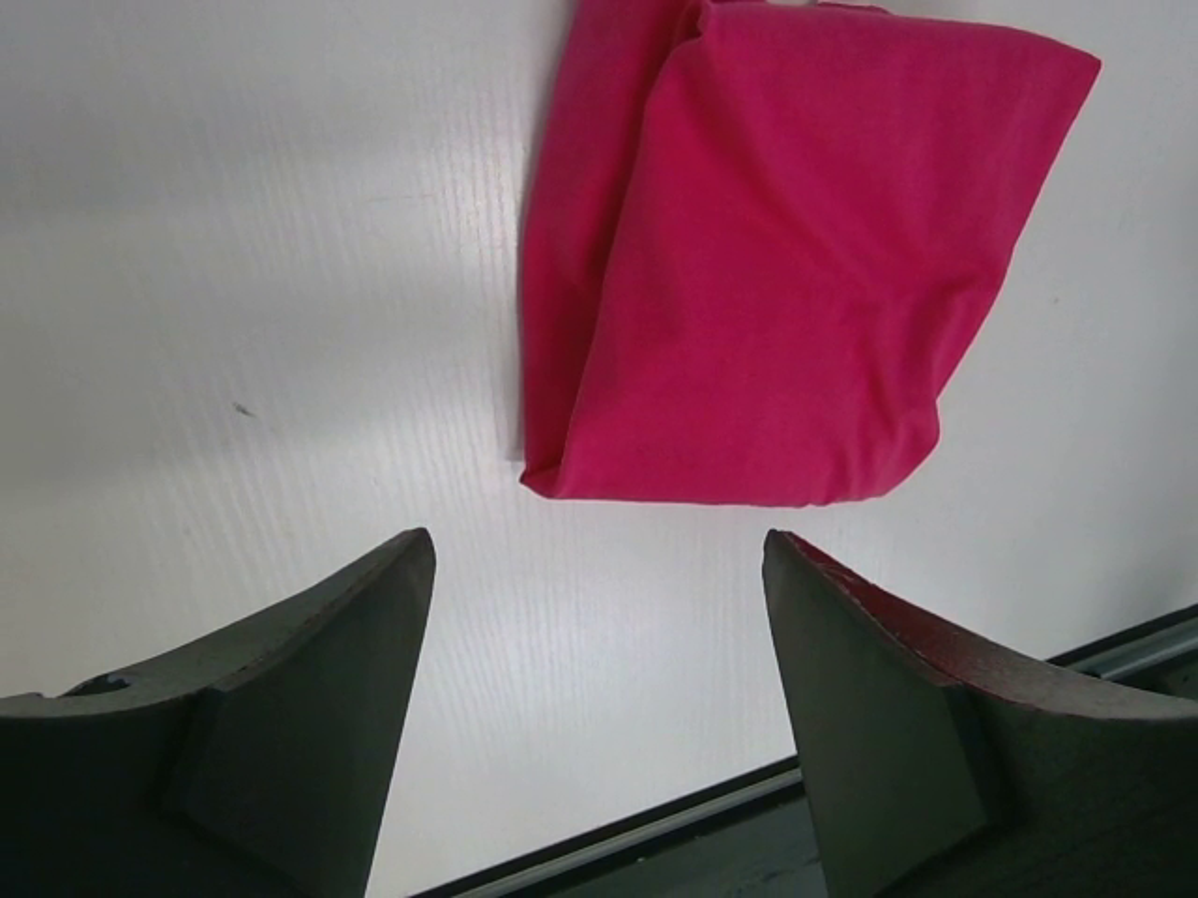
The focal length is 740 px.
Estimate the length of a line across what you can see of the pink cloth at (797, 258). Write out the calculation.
Real span: about 18.3 cm
Endpoints: (525, 240), (1003, 272)
Span in the image = sqrt((1003 - 525)^2 + (272 - 240)^2) = 479 px
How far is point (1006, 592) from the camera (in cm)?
45.3
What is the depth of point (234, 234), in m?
0.231
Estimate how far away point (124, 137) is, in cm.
21.1
